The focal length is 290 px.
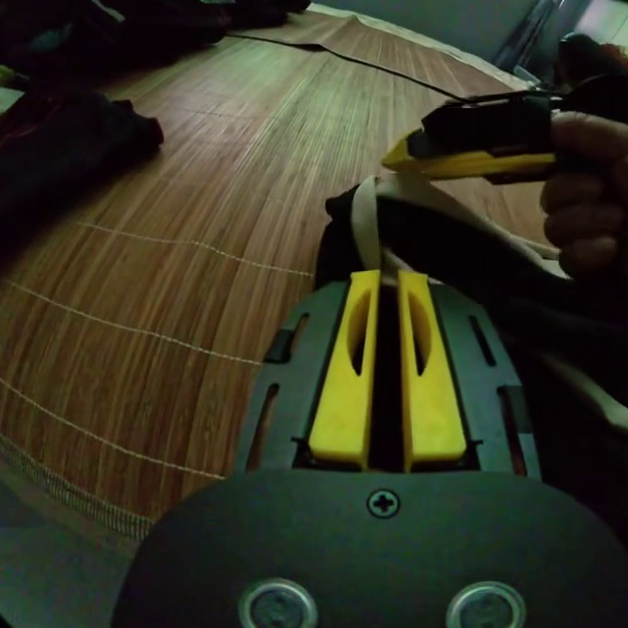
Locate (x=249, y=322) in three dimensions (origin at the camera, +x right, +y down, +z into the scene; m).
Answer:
(-0.052, 0.007, 0.232)

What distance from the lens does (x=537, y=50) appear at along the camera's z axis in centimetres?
122.3

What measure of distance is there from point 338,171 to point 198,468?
1.133 ft

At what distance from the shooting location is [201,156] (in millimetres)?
313

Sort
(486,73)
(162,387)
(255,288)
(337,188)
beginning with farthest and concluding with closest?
(486,73), (337,188), (255,288), (162,387)

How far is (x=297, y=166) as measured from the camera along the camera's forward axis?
0.329 meters

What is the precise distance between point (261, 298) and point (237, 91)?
410 mm

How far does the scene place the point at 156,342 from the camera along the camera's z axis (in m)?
0.210

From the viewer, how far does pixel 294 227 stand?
28.4 centimetres

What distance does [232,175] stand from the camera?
30.4 cm

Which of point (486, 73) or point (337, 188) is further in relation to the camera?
point (486, 73)

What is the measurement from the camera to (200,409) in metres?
0.196

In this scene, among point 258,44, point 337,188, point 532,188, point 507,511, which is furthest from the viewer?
point 258,44

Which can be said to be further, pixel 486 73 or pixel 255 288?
pixel 486 73

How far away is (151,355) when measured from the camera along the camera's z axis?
204 millimetres

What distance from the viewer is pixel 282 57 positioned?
1.673 feet

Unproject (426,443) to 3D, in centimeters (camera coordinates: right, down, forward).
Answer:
(2.5, 3.2, 6.2)

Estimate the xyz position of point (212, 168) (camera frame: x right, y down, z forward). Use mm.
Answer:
(-125, -162, 305)

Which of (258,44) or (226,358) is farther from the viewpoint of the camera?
(258,44)

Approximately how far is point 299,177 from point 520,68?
2.400 meters

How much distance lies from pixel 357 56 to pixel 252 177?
64.6 centimetres

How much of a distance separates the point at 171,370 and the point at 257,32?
37.05 inches
